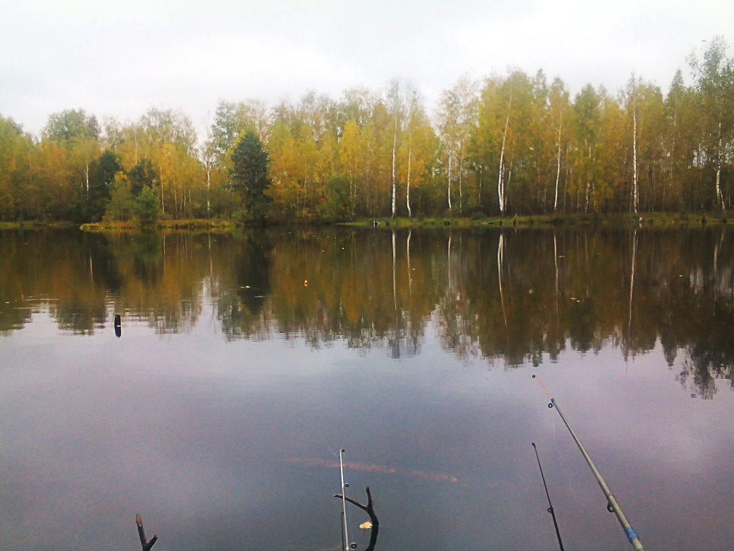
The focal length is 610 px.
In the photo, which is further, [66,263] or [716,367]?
[66,263]

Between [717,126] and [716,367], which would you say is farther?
[717,126]

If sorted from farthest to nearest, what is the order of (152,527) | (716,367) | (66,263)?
(66,263)
(716,367)
(152,527)

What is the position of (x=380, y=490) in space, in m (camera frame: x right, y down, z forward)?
(0.12, 1.89, 5.36)

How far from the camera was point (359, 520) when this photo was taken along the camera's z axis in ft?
16.3

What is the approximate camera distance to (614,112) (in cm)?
5659

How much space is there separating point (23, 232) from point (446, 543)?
209ft

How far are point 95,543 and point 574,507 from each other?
12.8 ft

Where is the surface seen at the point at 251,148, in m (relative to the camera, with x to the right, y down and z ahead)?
(-12.27, -13.40, 64.56)

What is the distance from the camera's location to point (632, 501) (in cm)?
517

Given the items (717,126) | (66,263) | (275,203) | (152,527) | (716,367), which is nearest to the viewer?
(152,527)

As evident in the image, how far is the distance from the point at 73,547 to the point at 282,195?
204 ft

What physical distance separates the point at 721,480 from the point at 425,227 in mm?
49562

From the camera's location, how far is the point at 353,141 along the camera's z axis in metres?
62.2

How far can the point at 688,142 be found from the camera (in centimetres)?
5284

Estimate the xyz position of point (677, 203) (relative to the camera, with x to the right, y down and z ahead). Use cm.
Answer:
(2906, -669, 5706)

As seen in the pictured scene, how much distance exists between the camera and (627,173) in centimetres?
5725

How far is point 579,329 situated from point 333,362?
16.5ft

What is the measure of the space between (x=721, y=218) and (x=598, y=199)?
10.1 metres

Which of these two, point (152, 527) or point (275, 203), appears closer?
point (152, 527)

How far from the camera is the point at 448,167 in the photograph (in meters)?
59.1

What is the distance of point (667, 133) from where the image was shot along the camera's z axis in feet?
180

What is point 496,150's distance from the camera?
5419 centimetres
